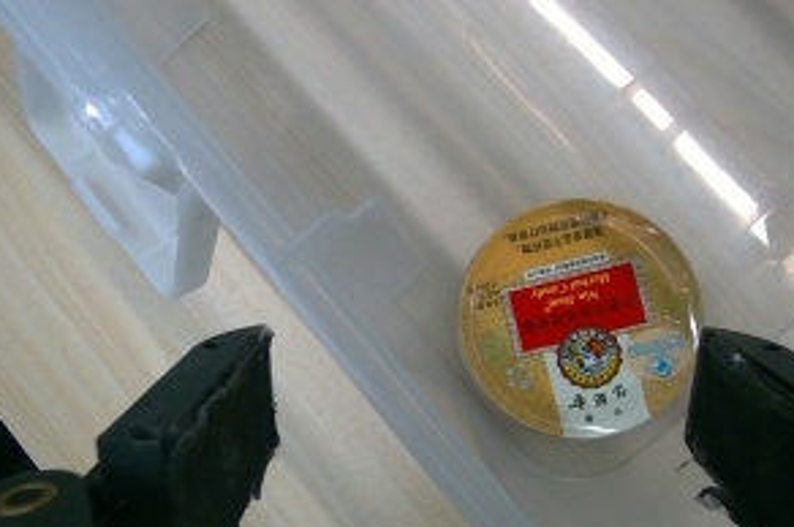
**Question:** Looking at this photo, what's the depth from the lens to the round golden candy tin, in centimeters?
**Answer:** 16.8cm.

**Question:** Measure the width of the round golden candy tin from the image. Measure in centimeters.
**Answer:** 6.7cm.

